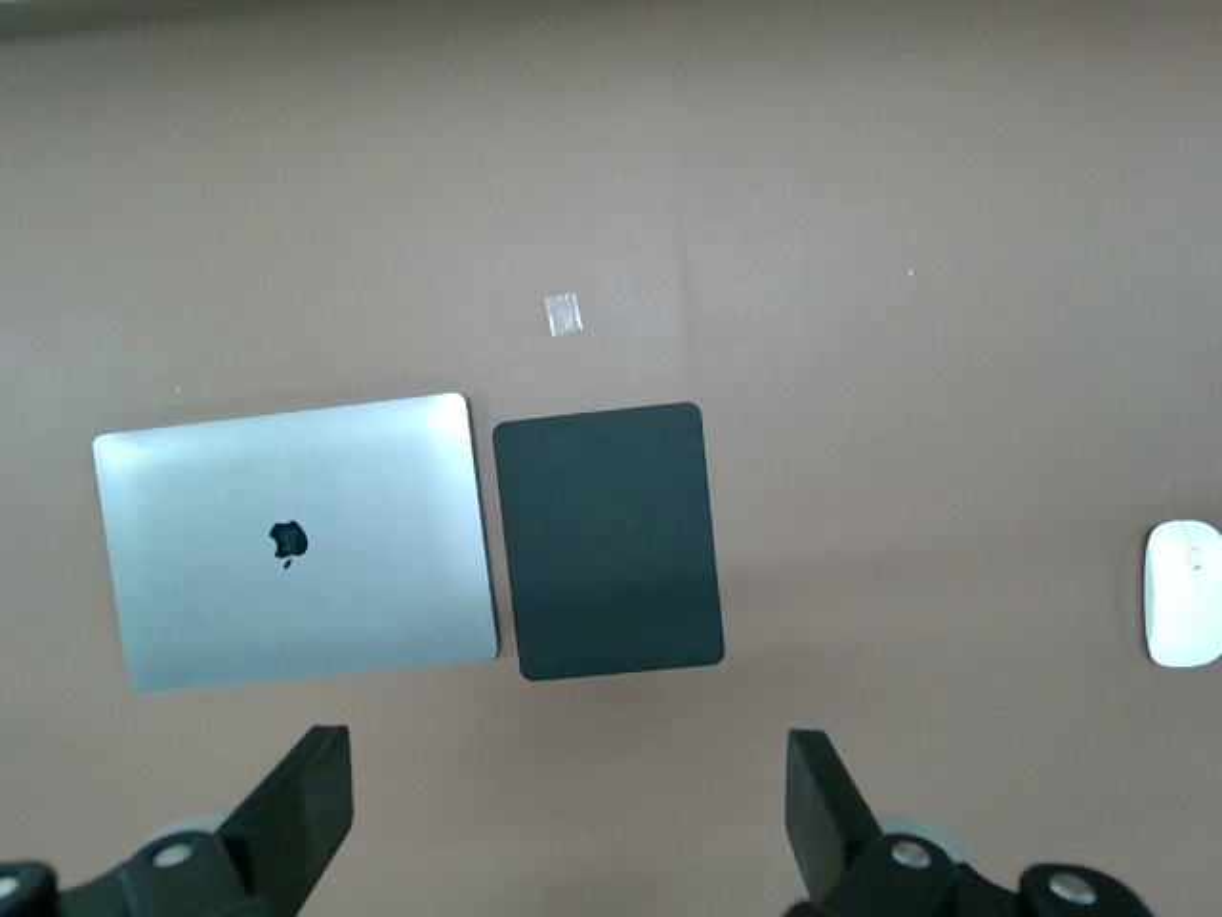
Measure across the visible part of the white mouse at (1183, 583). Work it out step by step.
Actual size ≈ 11.2 cm
Edges: (1183, 520), (1183, 665)
Size in the image = 665 - 520 = 145 px
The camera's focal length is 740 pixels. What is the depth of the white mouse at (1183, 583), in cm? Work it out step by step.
Depth = focal length * actual size / size in the image = 740 * 11.2 / 145 = 57.2 cm
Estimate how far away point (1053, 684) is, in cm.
57.1
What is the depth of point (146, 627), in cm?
59.8
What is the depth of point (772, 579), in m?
0.575
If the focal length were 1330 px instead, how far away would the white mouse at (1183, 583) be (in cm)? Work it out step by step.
Depth = focal length * actual size / size in the image = 1330 * 11.2 / 145 = 102.7 cm
